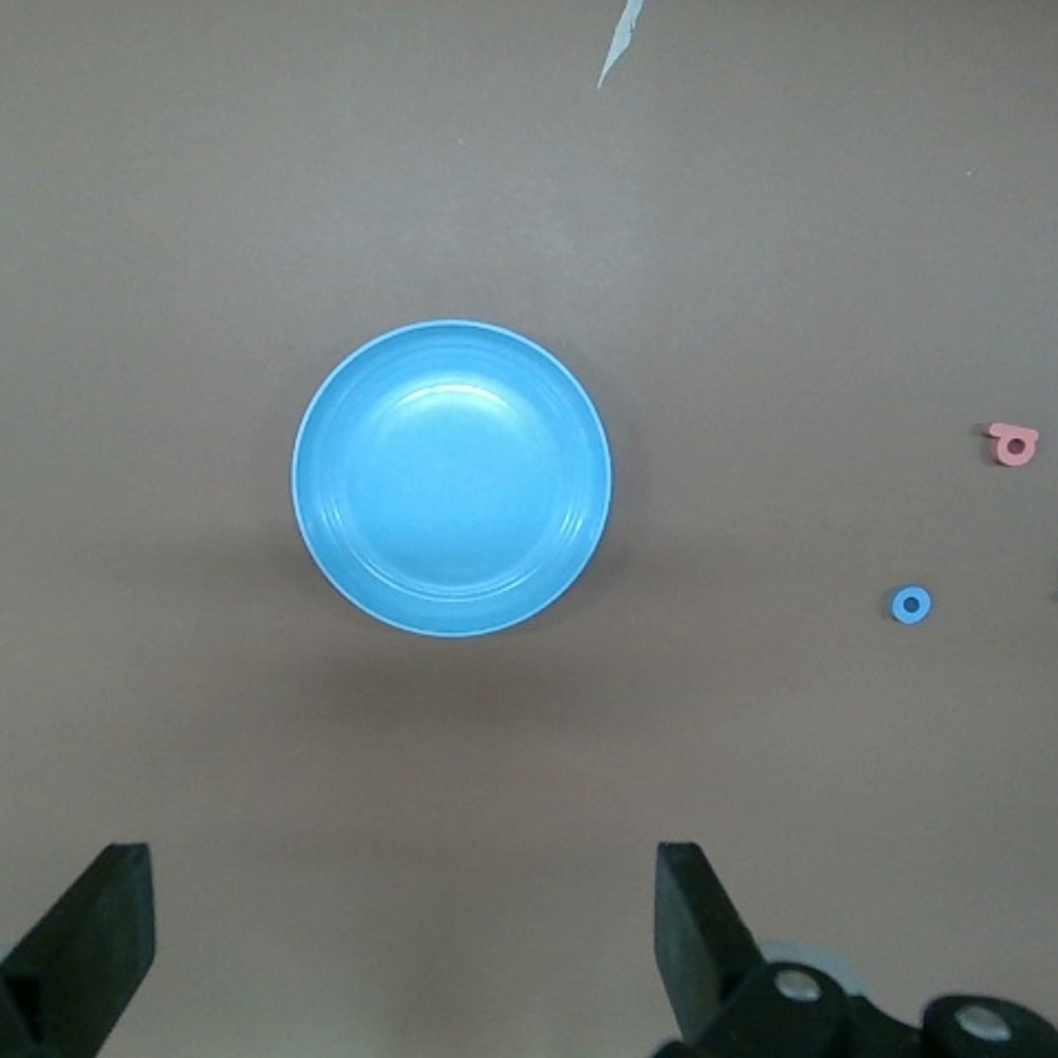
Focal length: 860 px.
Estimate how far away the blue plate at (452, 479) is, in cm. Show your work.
Actual size ~ 19.8 cm
Opposite edges: (292, 478), (611, 478)
Apparent size = 611 - 292 = 319 px
Depth = focal length * actual size / apparent size = 860 * 19.8 / 319 = 53.4 cm
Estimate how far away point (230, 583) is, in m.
0.567
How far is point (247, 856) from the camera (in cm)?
60.3
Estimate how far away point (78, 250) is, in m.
0.529
